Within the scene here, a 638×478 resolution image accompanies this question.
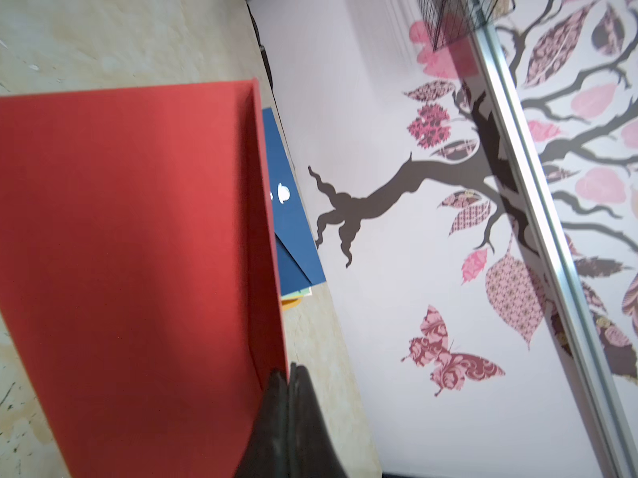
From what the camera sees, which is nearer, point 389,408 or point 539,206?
point 539,206

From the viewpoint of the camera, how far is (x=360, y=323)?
69.0 cm

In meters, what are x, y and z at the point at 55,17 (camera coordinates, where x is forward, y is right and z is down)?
(0.217, -0.250, -0.197)

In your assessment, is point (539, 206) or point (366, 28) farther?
point (366, 28)

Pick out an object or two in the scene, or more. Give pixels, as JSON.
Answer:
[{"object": "red envelope", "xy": [120, 247]}]

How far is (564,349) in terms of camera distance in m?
0.574

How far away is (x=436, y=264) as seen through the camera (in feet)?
2.062

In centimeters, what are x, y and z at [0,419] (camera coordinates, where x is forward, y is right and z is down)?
(14.2, -19.3, 10.3)

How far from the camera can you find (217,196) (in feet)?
0.301

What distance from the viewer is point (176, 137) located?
3.12 inches

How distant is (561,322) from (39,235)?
74.4 cm

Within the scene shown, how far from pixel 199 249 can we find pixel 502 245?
634 millimetres

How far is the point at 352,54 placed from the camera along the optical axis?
0.624 metres

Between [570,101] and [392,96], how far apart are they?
0.967 ft

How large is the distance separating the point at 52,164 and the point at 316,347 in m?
0.512

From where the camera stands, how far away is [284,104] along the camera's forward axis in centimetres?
67.8

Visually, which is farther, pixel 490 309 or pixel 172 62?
pixel 490 309

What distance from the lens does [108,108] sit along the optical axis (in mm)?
66
